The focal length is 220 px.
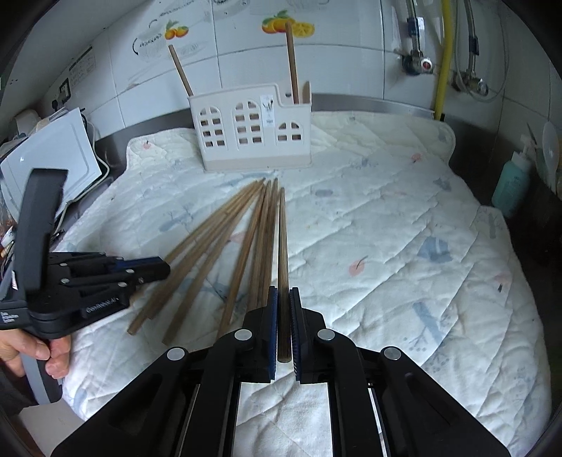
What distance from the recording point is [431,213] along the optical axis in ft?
0.754

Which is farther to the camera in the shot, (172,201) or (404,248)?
(172,201)

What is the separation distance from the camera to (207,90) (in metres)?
0.366

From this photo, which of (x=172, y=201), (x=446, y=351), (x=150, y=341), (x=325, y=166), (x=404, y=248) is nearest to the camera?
(x=446, y=351)

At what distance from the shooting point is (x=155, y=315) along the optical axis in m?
0.160

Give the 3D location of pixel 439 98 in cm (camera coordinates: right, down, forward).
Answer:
(31.4, -27.7, 27.0)

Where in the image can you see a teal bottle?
(511,183)

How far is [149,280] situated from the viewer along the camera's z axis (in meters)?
0.171

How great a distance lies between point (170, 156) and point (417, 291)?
1.720ft

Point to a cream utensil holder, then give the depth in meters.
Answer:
[251,129], 0.296 meters

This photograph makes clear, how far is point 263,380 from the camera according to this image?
0.218 ft

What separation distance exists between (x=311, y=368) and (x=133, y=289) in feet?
0.489

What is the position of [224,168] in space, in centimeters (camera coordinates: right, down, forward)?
(-9.4, -12.0, 34.7)

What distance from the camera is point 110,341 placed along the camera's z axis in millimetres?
137

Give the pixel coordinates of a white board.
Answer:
(52, 154)

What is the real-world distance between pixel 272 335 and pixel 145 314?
0.477 feet

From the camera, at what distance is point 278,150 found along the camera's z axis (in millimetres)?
320

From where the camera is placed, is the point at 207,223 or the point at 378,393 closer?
the point at 378,393

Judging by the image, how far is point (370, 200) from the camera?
0.258 metres

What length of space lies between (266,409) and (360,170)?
33.8 centimetres
